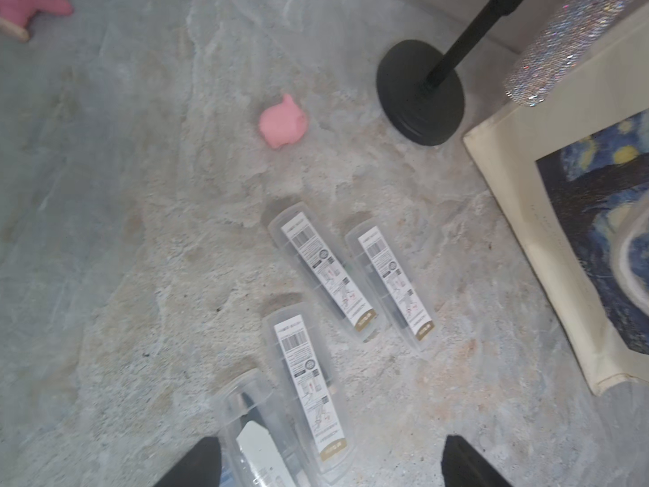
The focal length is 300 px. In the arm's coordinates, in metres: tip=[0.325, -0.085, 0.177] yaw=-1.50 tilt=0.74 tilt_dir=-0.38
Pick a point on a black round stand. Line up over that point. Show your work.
Black round stand: at (422, 93)
Where the gripper would land: (262, 381)
Gap right in the image ≈ 0.159 m
Gap up in the image ≈ 0.277 m
Image right, in the arm's axes = (cos(yaw), sin(yaw)) = (cos(-1.50), sin(-1.50)) = (0.071, -0.997)
Image up, in the arm's axes = (-sin(yaw), cos(yaw)) = (0.997, 0.071)
Move = gap right · image right + gap up · image up = 0.159 · (0.071, -0.997) + 0.277 · (0.997, 0.071) = (0.287, -0.139) m
Target = tip + move = (0.325, -0.085) + (0.287, -0.139) = (0.612, -0.224) m
Distance to move = √(0.287² + (-0.139)²) = 0.319 m
Lined up already (within 0.02 m)? 0.319 ≥ 0.02, so no
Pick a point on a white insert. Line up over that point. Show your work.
White insert: at (262, 449)
Where the gripper would land: (262, 381)
Gap right in the image ≈ 0.002 m
Gap up in the image ≈ -0.047 m
Image right, in the arm's axes = (cos(yaw), sin(yaw)) = (cos(-1.50), sin(-1.50)) = (0.071, -0.997)
Image up, in the arm's axes = (-sin(yaw), cos(yaw)) = (0.997, 0.071)
Move = gap right · image right + gap up · image up = 0.002 · (0.071, -0.997) + (-0.047) · (0.997, 0.071) = (-0.047, -0.005) m
Target = tip + move = (0.325, -0.085) + (-0.047, -0.005) = (0.278, -0.090) m
Distance to move = √((-0.047)² + (-0.005)²) = 0.047 m
Lined up already (within 0.02 m)? 0.047 ≥ 0.02, so no
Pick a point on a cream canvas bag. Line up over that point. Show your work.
Cream canvas bag: at (521, 226)
Where the gripper would land: (262, 381)
Gap right in the image ≈ 0.295 m
Gap up in the image ≈ 0.151 m
Image right, in the arm's axes = (cos(yaw), sin(yaw)) = (cos(-1.50), sin(-1.50)) = (0.071, -0.997)
Image up, in the arm's axes = (-sin(yaw), cos(yaw)) = (0.997, 0.071)
Move = gap right · image right + gap up · image up = 0.295 · (0.071, -0.997) + 0.151 · (0.997, 0.071) = (0.171, -0.283) m
Target = tip + move = (0.325, -0.085) + (0.171, -0.283) = (0.496, -0.368) m
Distance to move = √(0.171² + (-0.283)²) = 0.331 m
Lined up already (within 0.02 m)? 0.331 ≥ 0.02, so no
